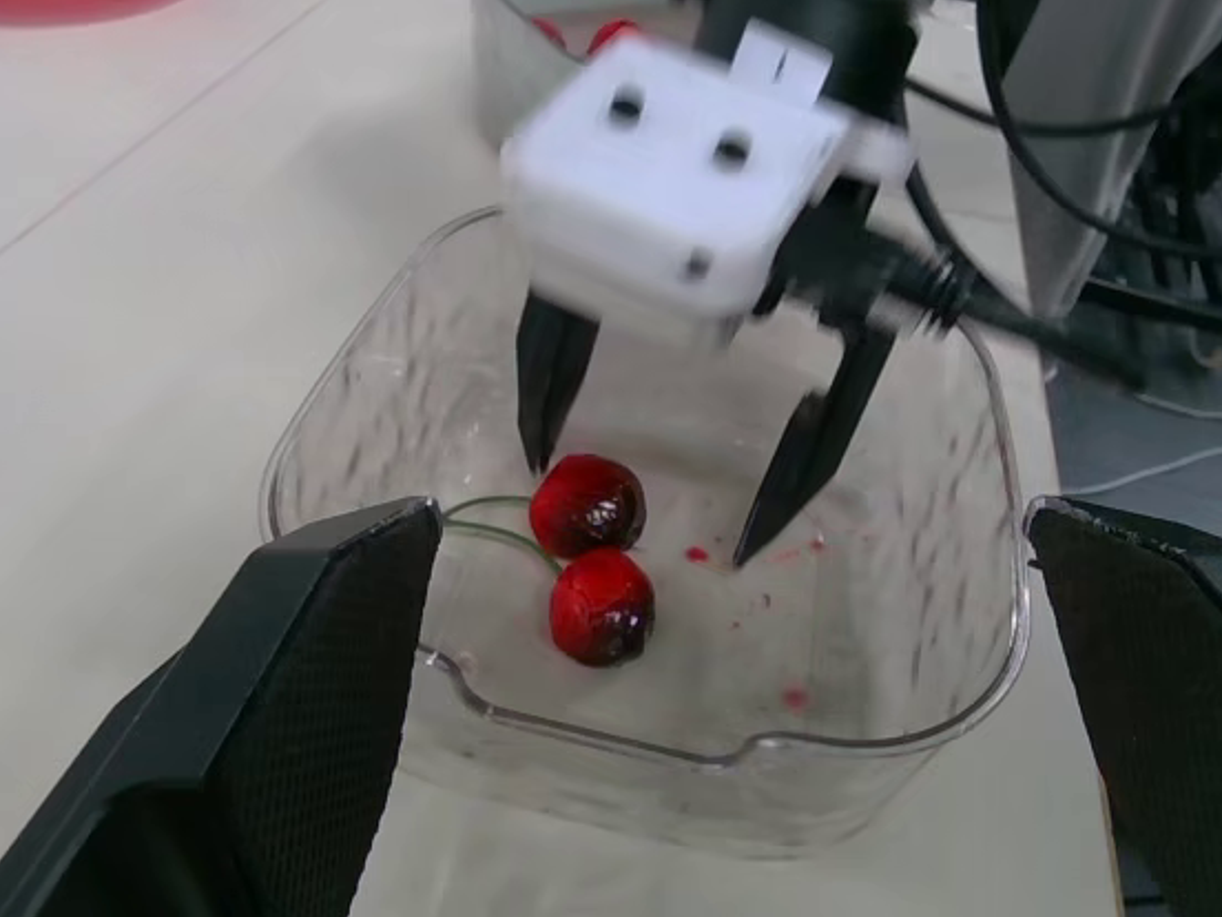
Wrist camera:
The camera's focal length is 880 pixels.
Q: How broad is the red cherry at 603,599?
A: roughly 2.8 centimeters
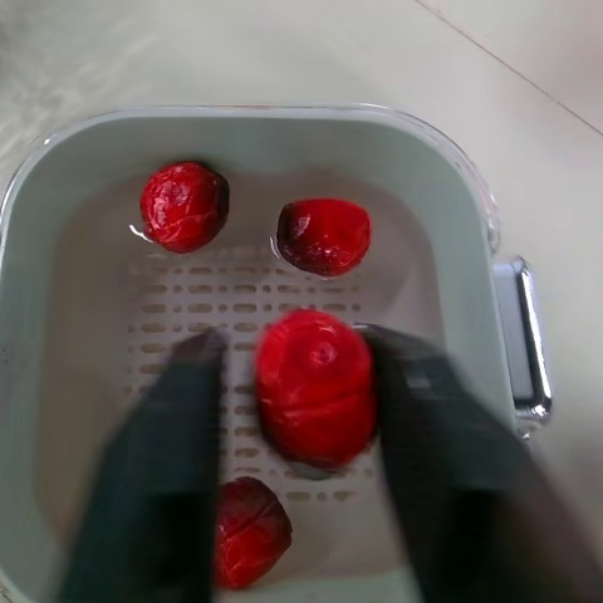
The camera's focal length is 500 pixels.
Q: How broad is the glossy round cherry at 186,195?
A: roughly 2.7 centimeters
